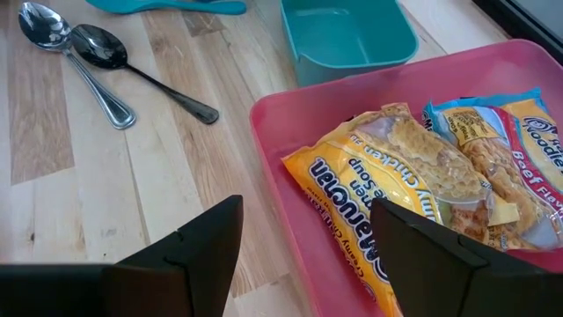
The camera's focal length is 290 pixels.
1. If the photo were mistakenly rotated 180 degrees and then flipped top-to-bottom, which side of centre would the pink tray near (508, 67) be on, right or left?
Left
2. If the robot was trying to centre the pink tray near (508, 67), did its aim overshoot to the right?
No
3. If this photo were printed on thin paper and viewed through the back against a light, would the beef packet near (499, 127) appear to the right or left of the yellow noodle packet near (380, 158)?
Left
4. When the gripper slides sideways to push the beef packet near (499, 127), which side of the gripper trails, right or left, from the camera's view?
Left
